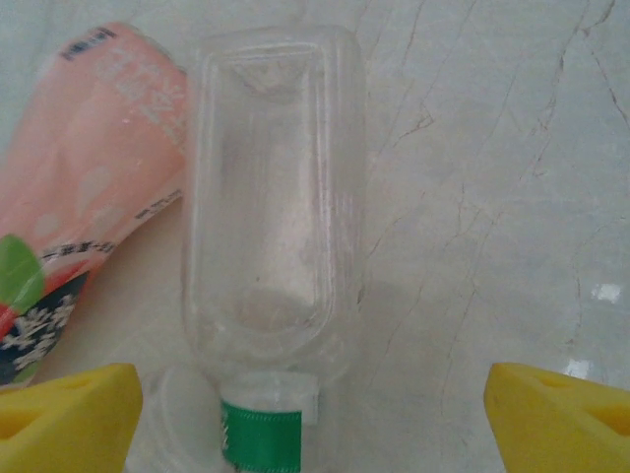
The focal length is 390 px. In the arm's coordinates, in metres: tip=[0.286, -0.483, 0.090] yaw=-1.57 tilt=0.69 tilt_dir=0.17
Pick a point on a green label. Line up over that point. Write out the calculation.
Green label: at (262, 438)
Spot straight below the gripper: (322, 373)
Error right in the image ≈ -0.018 m
Error up in the image ≈ -0.019 m
Image right, in the arm's axes = (cos(yaw), sin(yaw)) = (cos(-1.57), sin(-1.57)) = (0.001, -1.000)
Image up, in the arm's axes = (-sin(yaw), cos(yaw)) = (1.000, 0.001)
Move = error right × image right + error up × image up = -0.018 × (0.001, -1.000) + (-0.019) × (1.000, 0.001) = (-0.019, 0.018) m
Target = tip + move = (0.286, -0.483) + (-0.019, 0.018) = (0.267, -0.465) m
Length of the move = √((-0.019)² + 0.018²) = 0.026 m
Lined up already (within 0.02 m)? 0.026 ≥ 0.02, so no
